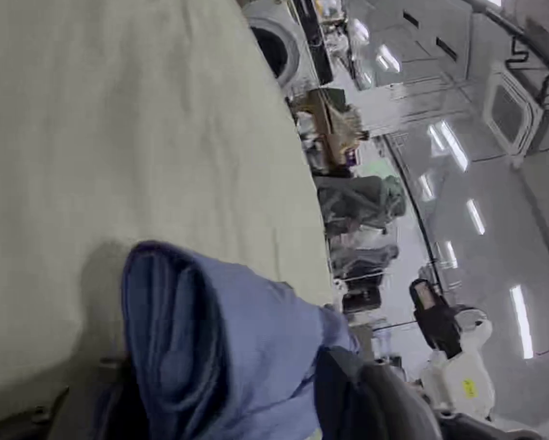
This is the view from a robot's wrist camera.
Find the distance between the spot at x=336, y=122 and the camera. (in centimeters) 168.7 centimeters.
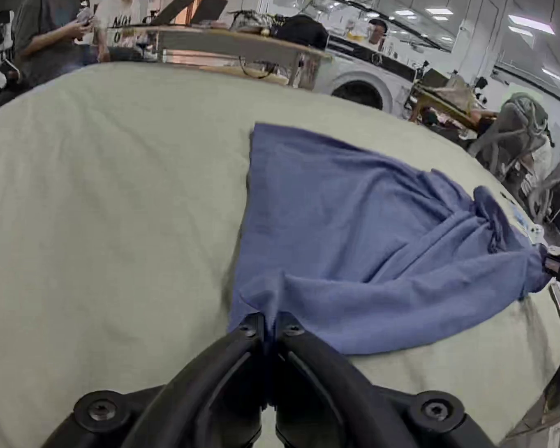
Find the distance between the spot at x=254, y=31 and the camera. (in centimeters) 96.4 centimeters.
